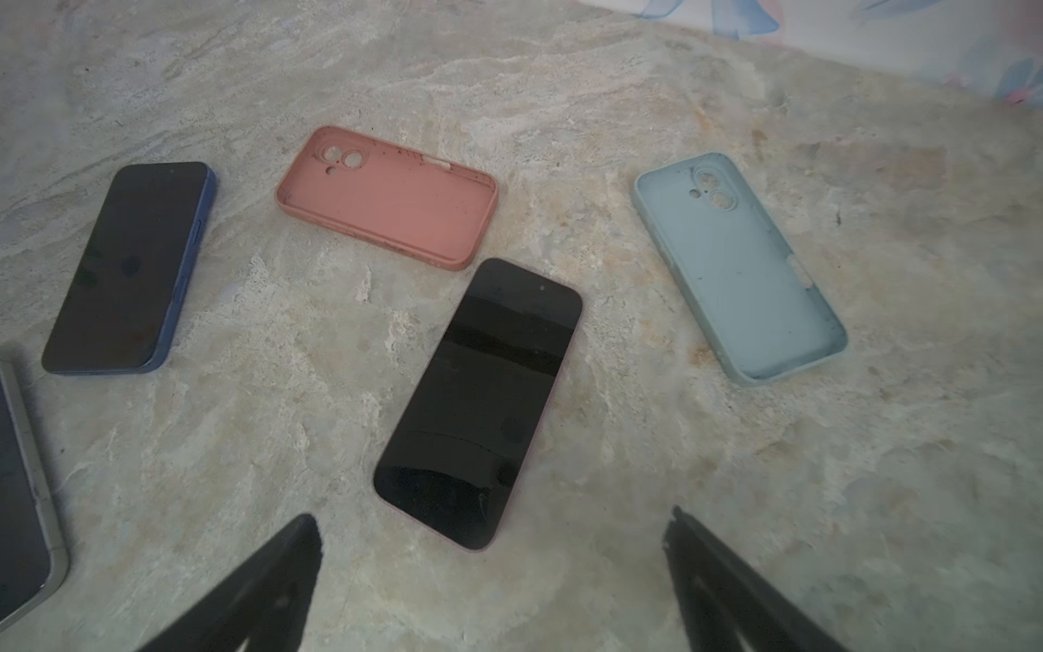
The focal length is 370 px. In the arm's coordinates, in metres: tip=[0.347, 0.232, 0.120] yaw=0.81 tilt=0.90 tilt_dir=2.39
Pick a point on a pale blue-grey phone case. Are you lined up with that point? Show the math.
Pale blue-grey phone case: pixel (773, 329)
Going straight down, the gripper lands at: (494, 521)
Error right in the image ≈ 0.172 m
Error up in the image ≈ 0.096 m
Image right, in the arm's axes = (cos(yaw), sin(yaw)) = (cos(0.81), sin(0.81)) = (0.689, 0.724)
Image up, in the arm's axes = (-sin(yaw), cos(yaw)) = (-0.724, 0.689)
Move = error right × image right + error up × image up = 0.172 × (0.689, 0.724) + 0.096 × (-0.724, 0.689) = (0.049, 0.191) m
New position = tip + move = (0.347, 0.232) + (0.049, 0.191) = (0.396, 0.423) m
Distance to move = √(0.049² + 0.191²) = 0.197 m
Lined up (within 0.02 m)? 0.197 ≥ 0.02, so no
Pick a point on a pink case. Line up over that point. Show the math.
Pink case: pixel (410, 202)
Going straight down, the gripper lands at: (494, 521)
Error right in the image ≈ -0.058 m
Error up in the image ≈ 0.193 m
Image right, in the arm's axes = (cos(yaw), sin(yaw)) = (cos(0.81), sin(0.81)) = (0.689, 0.724)
Image up, in the arm's axes = (-sin(yaw), cos(yaw)) = (-0.724, 0.689)
Move = error right × image right + error up × image up = -0.058 × (0.689, 0.724) + 0.193 × (-0.724, 0.689) = (-0.180, 0.091) m
New position = tip + move = (0.347, 0.232) + (-0.180, 0.091) = (0.167, 0.323) m
Distance to move = √((-0.180)² + 0.091²) = 0.202 m
Lined up before moving (within 0.02 m)? 0.202 ≥ 0.02, so no
